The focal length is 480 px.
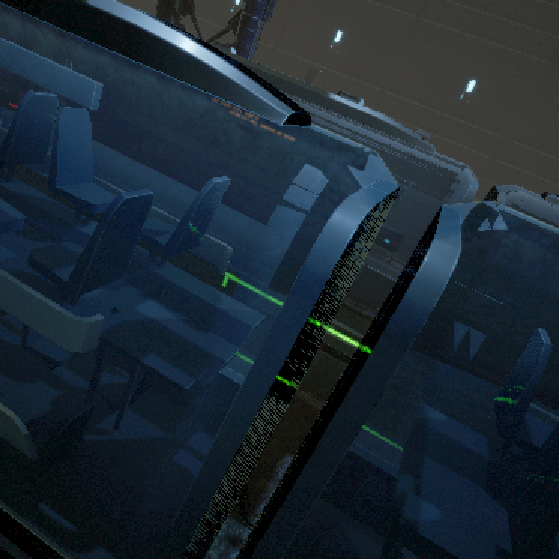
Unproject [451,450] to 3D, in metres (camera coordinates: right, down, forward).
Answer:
(1.28, 1.31, 3.75)

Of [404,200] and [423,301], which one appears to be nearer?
[423,301]

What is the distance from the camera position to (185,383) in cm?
304

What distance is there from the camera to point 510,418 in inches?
139

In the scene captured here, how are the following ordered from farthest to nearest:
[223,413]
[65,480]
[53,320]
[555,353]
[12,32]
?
[12,32]
[555,353]
[223,413]
[65,480]
[53,320]

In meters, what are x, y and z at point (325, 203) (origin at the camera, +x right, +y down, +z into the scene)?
(0.76, -1.32, 8.88)

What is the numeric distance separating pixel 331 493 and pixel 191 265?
5814mm

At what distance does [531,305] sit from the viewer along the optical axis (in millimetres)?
8268

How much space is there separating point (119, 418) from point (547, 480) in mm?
3726

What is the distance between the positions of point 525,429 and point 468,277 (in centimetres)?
2120

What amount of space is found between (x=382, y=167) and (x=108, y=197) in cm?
2237

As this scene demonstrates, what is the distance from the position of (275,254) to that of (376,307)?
2.69 m

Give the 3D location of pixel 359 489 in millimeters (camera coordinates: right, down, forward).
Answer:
(824, 2229, 5068)

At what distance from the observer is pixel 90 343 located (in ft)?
9.25

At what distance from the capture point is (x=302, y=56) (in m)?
25.7

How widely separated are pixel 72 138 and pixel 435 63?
23.0m

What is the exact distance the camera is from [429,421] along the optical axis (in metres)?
3.87

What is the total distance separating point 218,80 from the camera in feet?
9.59

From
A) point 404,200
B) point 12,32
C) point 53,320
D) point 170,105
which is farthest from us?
point 12,32

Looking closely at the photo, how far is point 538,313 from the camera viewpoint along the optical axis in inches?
325

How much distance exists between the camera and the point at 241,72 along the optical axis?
9.75 ft

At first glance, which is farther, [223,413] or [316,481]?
[223,413]
